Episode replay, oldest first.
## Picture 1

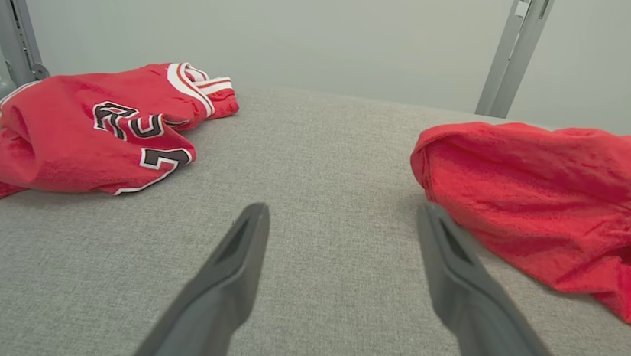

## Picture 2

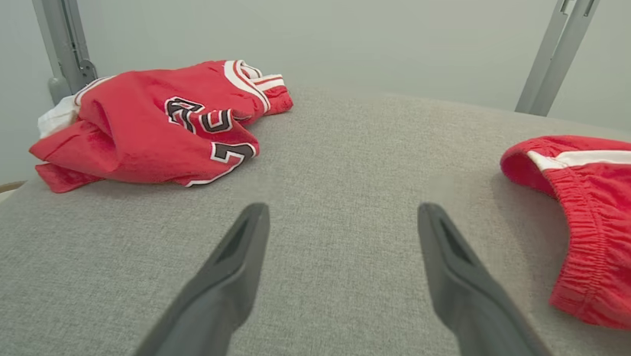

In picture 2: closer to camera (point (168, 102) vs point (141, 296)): point (141, 296)
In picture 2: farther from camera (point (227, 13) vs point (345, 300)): point (227, 13)
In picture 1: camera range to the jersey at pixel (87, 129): 269mm
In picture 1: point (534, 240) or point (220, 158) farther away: point (220, 158)
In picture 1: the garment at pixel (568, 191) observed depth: 237mm
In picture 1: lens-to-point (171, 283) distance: 224mm
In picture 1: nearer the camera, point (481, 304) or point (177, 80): point (481, 304)
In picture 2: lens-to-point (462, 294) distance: 75mm
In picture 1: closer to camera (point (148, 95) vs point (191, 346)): point (191, 346)
